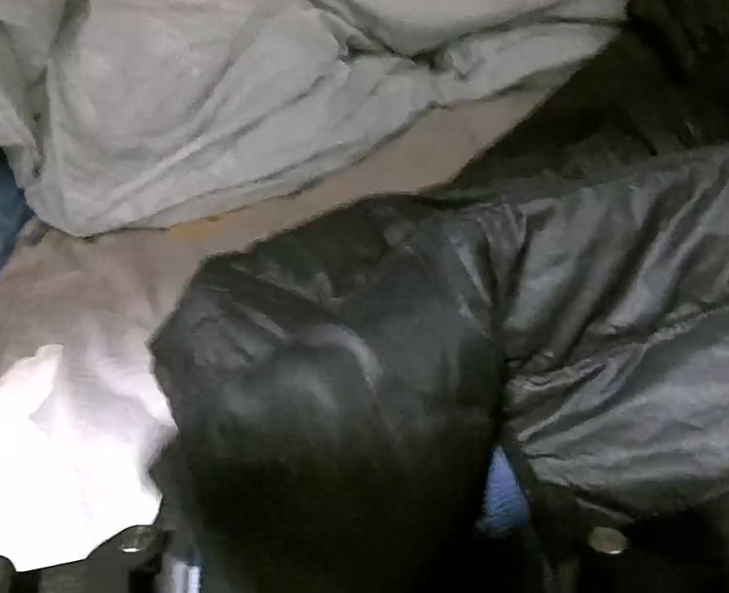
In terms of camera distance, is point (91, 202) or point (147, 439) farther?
point (91, 202)

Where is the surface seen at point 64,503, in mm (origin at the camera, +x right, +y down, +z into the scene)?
(-146, 99, 207)

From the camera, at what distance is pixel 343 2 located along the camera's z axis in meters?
0.35

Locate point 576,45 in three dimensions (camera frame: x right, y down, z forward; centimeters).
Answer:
(17.3, -20.5, 36.2)

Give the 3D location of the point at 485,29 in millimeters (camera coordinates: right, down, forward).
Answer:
(98, -217, 373)

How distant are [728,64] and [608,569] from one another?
371 mm

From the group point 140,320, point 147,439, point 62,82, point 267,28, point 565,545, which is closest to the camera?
point 565,545

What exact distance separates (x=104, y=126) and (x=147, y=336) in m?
0.24

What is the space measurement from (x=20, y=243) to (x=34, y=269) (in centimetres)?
8.5

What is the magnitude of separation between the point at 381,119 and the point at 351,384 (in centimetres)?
27.9

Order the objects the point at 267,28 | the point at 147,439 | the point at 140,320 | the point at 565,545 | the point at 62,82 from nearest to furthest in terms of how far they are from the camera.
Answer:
the point at 565,545 → the point at 147,439 → the point at 140,320 → the point at 267,28 → the point at 62,82

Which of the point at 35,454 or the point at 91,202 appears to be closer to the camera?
the point at 35,454

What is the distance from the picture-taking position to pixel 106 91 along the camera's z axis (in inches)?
16.28

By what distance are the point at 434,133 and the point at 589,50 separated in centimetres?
15.6

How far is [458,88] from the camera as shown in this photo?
39.2 cm

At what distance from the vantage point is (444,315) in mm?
142

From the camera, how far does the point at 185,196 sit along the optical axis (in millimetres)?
359

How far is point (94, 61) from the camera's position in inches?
16.51

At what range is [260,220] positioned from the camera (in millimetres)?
341

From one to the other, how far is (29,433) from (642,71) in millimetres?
454

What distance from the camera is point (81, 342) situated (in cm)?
29.7

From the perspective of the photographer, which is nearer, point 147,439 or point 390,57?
point 147,439

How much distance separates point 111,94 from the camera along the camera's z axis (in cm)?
41.1
